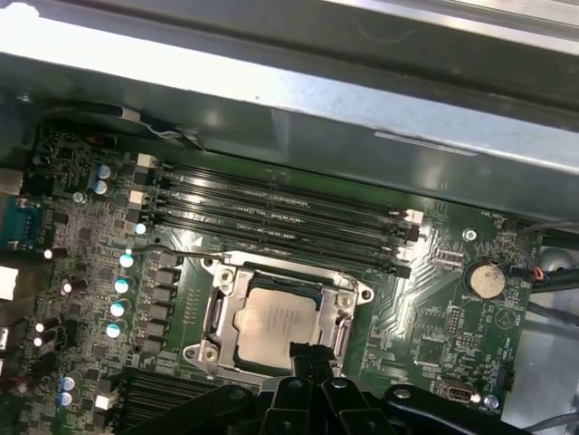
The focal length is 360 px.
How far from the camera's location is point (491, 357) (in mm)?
214

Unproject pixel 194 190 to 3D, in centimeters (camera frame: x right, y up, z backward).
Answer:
(-5.5, 1.8, -21.0)

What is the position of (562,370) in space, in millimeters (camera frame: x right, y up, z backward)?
(177, -96, -229)

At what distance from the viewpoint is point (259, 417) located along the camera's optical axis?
105 mm

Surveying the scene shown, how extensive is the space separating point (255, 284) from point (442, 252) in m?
0.11

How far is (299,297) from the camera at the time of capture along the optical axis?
205 millimetres

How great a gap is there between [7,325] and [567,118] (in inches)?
10.13

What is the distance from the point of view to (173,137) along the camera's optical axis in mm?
194

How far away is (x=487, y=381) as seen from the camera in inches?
8.45

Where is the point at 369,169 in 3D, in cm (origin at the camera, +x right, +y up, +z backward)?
(3.8, 2.5, -16.9)

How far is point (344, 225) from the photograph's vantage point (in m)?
0.21

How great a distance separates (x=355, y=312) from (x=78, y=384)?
0.565 feet

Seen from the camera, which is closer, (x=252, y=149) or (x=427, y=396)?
(x=427, y=396)

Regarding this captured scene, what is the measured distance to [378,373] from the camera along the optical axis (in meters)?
0.21

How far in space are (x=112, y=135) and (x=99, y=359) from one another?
13.5 cm

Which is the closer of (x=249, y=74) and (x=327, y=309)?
(x=249, y=74)

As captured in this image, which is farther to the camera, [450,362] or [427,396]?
[450,362]

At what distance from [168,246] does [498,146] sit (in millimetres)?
188

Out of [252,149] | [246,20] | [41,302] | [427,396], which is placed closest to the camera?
[246,20]

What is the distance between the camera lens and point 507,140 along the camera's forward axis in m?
0.06

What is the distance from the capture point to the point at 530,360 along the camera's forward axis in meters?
0.23

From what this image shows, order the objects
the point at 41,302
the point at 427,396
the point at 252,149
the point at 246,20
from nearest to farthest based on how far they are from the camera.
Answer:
the point at 246,20 < the point at 427,396 < the point at 252,149 < the point at 41,302

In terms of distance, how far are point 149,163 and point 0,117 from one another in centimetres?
6.5
